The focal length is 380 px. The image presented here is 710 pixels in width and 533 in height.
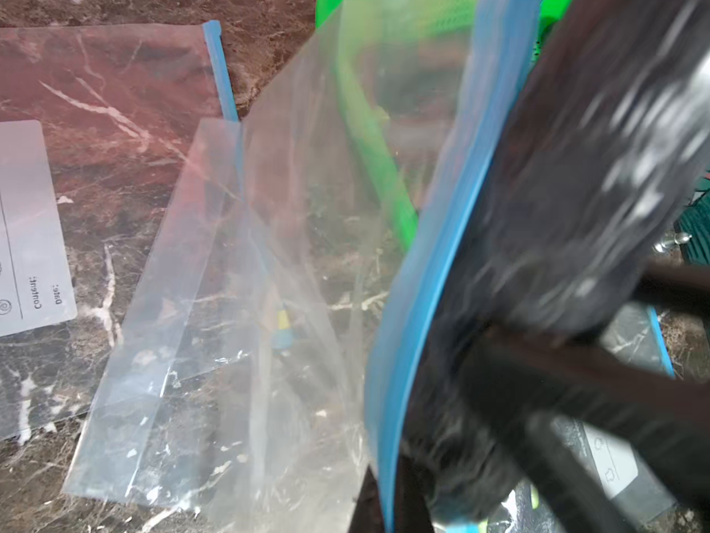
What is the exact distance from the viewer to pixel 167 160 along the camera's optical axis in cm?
31.9

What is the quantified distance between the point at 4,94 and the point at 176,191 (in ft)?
0.417

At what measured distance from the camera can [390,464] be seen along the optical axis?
0.080 m

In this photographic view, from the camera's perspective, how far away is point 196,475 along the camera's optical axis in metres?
0.292

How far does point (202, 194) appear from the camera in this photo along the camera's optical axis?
12.67 inches

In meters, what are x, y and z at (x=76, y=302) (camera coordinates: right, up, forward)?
(-0.193, -0.024, 0.290)

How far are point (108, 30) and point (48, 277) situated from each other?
187 mm

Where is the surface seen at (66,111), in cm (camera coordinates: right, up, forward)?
(-21.3, 10.9, 30.6)

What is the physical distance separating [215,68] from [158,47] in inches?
1.75

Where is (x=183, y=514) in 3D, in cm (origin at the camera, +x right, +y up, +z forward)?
(-11.9, -16.4, 28.7)

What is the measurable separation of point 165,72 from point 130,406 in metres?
0.244

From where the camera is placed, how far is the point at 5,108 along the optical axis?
29.7 cm

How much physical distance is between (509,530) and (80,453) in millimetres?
329

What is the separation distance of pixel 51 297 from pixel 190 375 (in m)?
0.105

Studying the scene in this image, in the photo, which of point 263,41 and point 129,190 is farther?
point 263,41

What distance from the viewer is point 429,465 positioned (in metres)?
0.093

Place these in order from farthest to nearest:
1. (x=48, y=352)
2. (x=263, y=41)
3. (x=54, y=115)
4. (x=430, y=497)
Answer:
(x=263, y=41) → (x=54, y=115) → (x=48, y=352) → (x=430, y=497)

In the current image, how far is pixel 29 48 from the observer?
306 mm

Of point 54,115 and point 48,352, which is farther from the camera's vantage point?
point 54,115

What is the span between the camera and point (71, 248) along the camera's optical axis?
0.294 metres

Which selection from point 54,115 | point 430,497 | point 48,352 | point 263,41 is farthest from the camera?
point 263,41

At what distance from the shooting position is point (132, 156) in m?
0.313

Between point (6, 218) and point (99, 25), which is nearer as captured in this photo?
point (6, 218)
